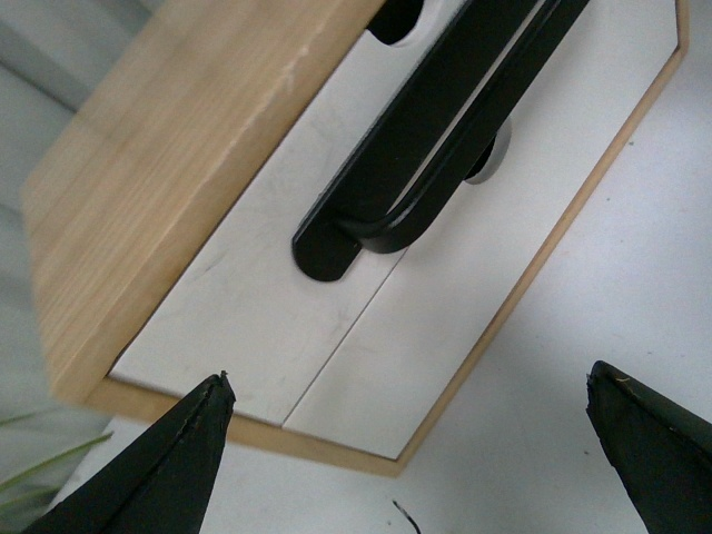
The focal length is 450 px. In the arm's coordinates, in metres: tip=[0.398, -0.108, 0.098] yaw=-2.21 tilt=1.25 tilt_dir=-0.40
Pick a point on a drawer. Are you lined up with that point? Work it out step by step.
Drawer: at (257, 299)
Going straight down, the gripper lands at: (570, 496)
Gap right in the picture ~ -0.057 m
Gap up in the picture ~ 0.043 m
Picture right, in the arm's axes = (cos(yaw), sin(yaw)) = (cos(-2.21), sin(-2.21)) = (-0.597, -0.803)
Picture up, in the arm's axes = (-sin(yaw), cos(yaw)) = (0.803, -0.597)
Move = gap right * picture right + gap up * picture up = -0.057 * (-0.597, -0.803) + 0.043 * (0.803, -0.597) = (0.069, 0.020) m
Goal = tip + move = (0.398, -0.108) + (0.069, 0.020) = (0.467, -0.088) m
Distance to move = sqrt(0.069**2 + 0.020**2) = 0.072 m
Lined up (within 0.02 m)? 0.072 >= 0.02, so no
